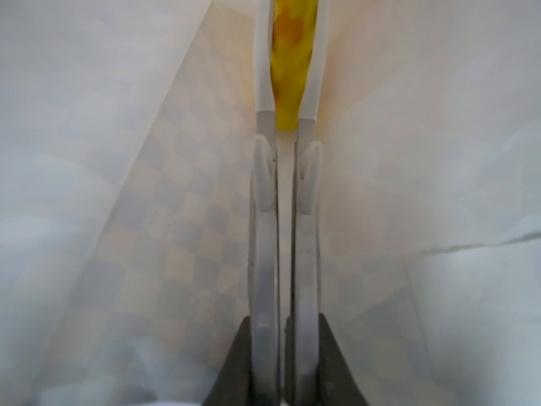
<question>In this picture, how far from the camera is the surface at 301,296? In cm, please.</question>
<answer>7.1 cm</answer>
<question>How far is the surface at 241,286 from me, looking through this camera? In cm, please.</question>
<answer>12.5 cm</answer>
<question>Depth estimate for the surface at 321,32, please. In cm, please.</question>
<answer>9.9 cm</answer>
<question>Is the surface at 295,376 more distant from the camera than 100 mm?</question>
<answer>no</answer>
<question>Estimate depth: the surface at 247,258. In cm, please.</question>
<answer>13.1 cm</answer>
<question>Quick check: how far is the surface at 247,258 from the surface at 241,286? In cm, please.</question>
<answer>1.4 cm</answer>
